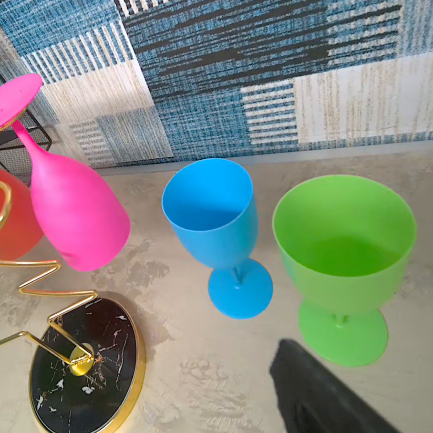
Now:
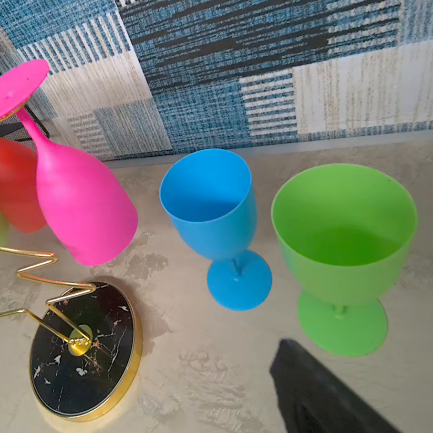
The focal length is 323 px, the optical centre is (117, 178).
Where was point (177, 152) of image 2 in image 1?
[179, 159]
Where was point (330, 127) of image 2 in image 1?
[330, 136]
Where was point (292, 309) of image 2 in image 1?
[293, 318]
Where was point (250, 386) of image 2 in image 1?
[251, 395]
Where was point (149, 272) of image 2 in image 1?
[150, 279]
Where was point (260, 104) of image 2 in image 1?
[261, 113]
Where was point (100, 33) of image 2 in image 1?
[104, 42]
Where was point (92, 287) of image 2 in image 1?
[94, 294]
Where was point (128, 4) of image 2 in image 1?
[131, 14]
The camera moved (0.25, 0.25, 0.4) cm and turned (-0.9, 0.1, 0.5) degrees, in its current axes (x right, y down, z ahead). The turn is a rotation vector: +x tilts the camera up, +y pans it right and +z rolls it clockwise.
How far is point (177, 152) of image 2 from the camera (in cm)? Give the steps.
In image 1: (179, 159)
Lens distortion: small
Corrected for the turn = (179, 159) rotated by (0.9, -0.1, -0.5) degrees = (178, 153)
Parallax in x = 178 - 177 = 1 px, too small to triangulate
Depth by eye ≈ 61.8 cm
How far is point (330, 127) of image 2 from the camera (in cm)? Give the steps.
In image 1: (330, 136)
Lens distortion: small
Corrected for the turn = (330, 136) rotated by (0.9, -0.1, -0.5) degrees = (329, 129)
Parallax in y = 129 - 127 = 2 px, too small to triangulate
Depth by eye ≈ 47.9 cm
